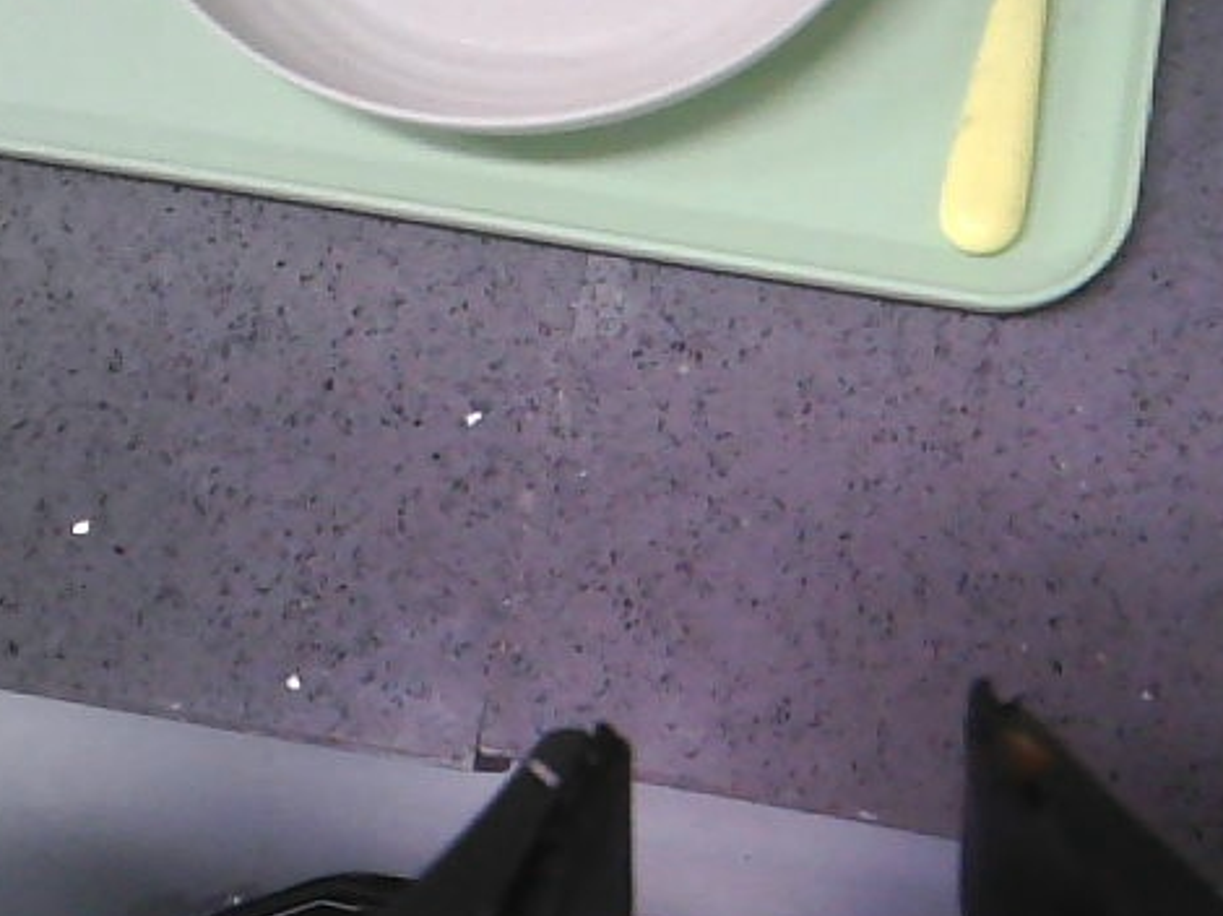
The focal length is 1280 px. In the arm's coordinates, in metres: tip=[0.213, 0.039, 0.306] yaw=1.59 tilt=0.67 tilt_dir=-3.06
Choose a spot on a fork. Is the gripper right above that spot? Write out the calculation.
Fork: at (990, 167)
Where the gripper would land: (839, 854)
Offset right in the image ≈ 0.046 m
Offset up in the image ≈ 0.168 m
Image right, in the arm's axes = (cos(yaw), sin(yaw)) = (cos(1.59), sin(1.59)) = (-0.019, 1.000)
Image up, in the arm's axes = (-sin(yaw), cos(yaw)) = (-1.000, -0.019)
Move = offset right × image right + offset up × image up = 0.046 × (-0.019, 1.000) + 0.168 × (-1.000, -0.019) = (-0.169, 0.043) m
New position = tip + move = (0.213, 0.039) + (-0.169, 0.043) = (0.044, 0.082) m
Length of the move = √((-0.169)² + 0.043²) = 0.174 m
Lined up (within 0.02 m)? 0.174 ≥ 0.02, so no
